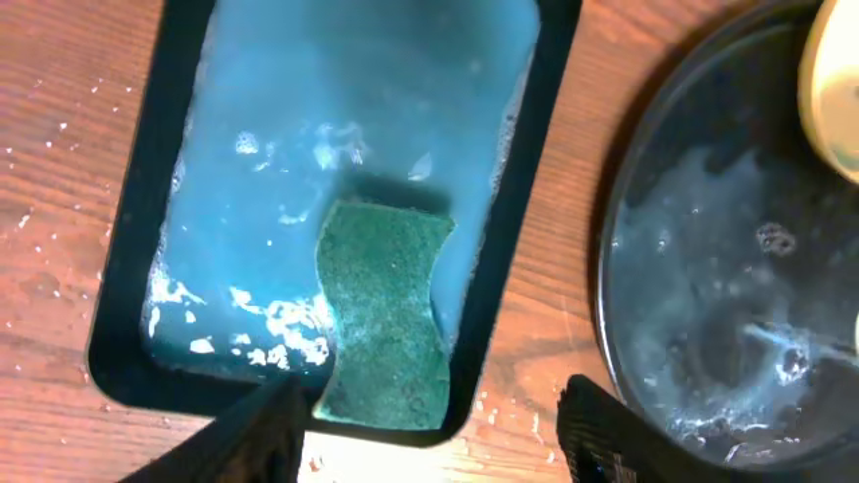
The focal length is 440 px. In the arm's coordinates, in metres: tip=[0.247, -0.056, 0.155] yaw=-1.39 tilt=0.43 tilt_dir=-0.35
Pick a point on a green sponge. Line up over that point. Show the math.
Green sponge: at (385, 309)
Going straight down, the gripper lands at: (371, 282)
Error right in the image ≈ 0.007 m
Error up in the image ≈ -0.015 m
Image right, in the arm's axes = (cos(yaw), sin(yaw)) = (cos(-1.39), sin(-1.39)) = (0.180, -0.984)
Image up, in the arm's axes = (-sin(yaw), cos(yaw)) = (0.984, 0.180)
Move = error right * image right + error up * image up = 0.007 * (0.180, -0.984) + (-0.015) * (0.984, 0.180) = (-0.013, -0.010) m
New position = tip + move = (0.247, -0.056) + (-0.013, -0.010) = (0.234, -0.066) m
Length of the move = sqrt((-0.013)^2 + (-0.010)^2) = 0.016 m
Lined up already (within 0.02 m)? 0.016 < 0.02, so yes
